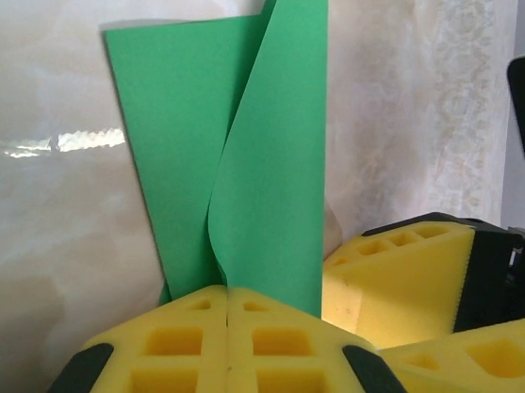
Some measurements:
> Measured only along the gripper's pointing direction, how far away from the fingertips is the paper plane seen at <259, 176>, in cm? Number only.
1.9
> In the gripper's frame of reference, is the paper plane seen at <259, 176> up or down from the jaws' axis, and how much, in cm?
up: 2.7
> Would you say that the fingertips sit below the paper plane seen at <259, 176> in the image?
yes
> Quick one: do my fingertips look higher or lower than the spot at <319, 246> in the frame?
lower
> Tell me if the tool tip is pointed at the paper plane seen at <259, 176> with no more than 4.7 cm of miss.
yes
